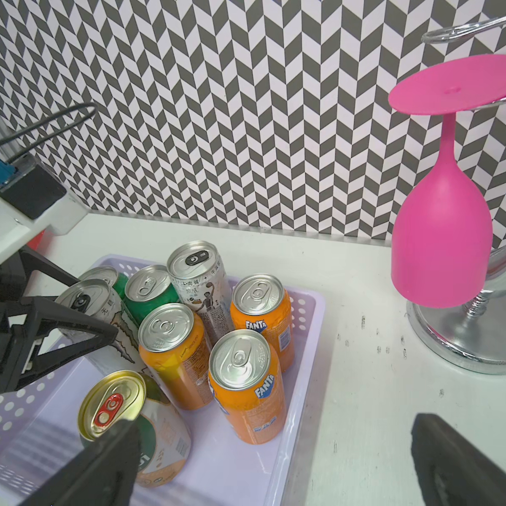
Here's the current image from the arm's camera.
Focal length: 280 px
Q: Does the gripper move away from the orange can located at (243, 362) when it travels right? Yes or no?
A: Yes.
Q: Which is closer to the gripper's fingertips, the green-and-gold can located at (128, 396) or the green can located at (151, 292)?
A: green-and-gold can
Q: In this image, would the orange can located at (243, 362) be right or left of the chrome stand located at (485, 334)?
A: left
